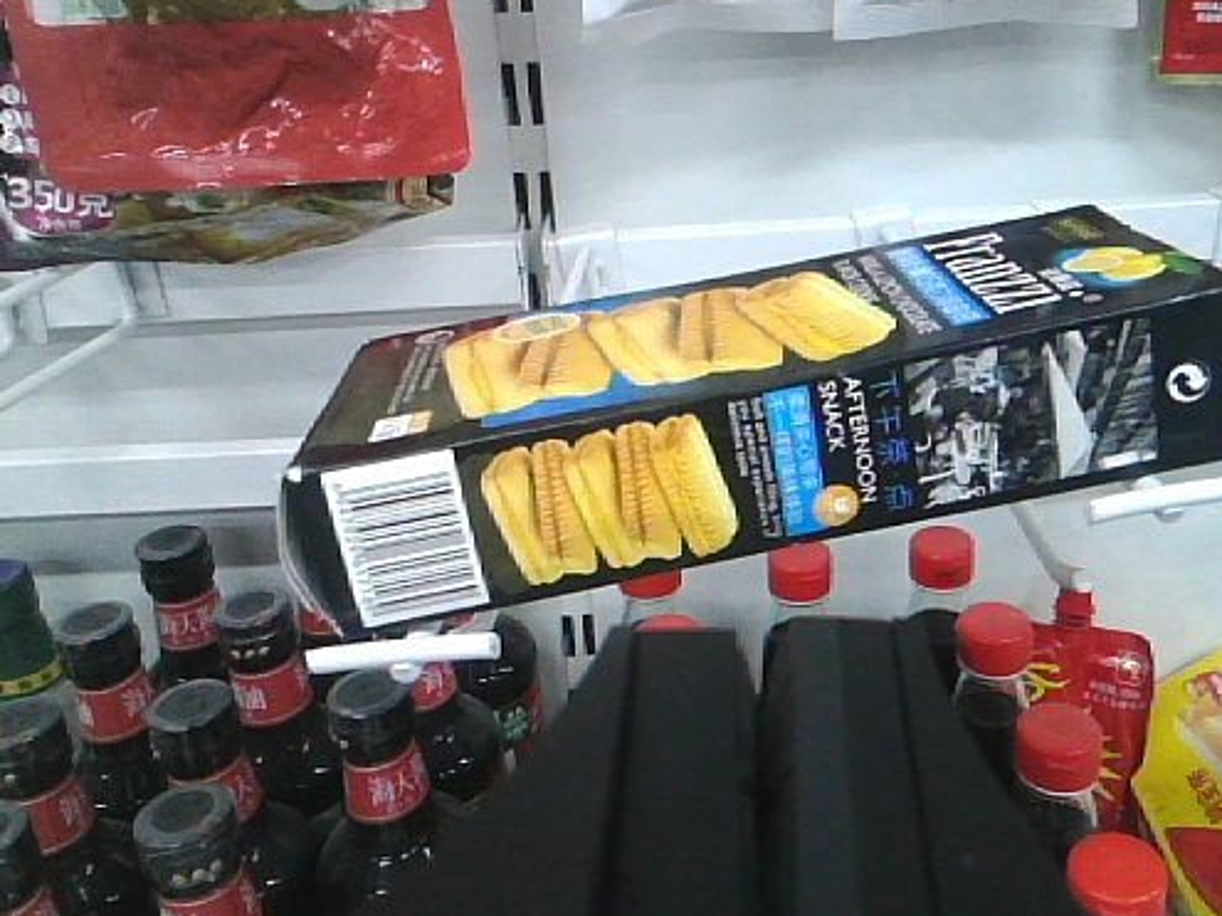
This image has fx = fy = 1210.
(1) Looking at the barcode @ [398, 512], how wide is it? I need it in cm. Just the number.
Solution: 2.5
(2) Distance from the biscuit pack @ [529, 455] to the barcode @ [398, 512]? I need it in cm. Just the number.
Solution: 2.8
